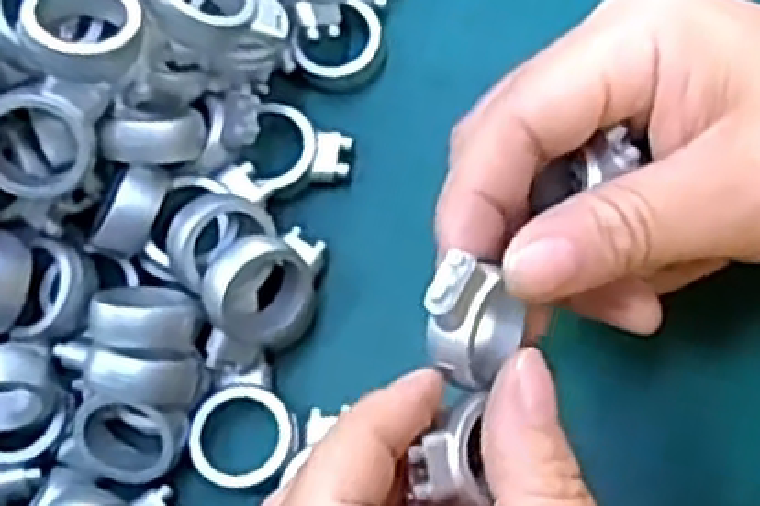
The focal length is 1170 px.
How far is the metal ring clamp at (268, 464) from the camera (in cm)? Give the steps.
Edge pixels: (188, 437), (297, 437)
Real size ≈ 2.7 cm
Size in the image = 297 - 188 = 109 px
Depth = focal length * real size / size in the image = 1170 * 2.7 / 109 = 29.0 cm
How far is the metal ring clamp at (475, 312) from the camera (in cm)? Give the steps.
Edge pixels: (473, 256), (474, 392)
Real size ≈ 2.8 cm
Size in the image = sqrt((474 - 473)^2 + (392 - 256)^2) = 136 px
Depth = focal length * real size / size in the image = 1170 * 2.8 / 136 = 24.1 cm
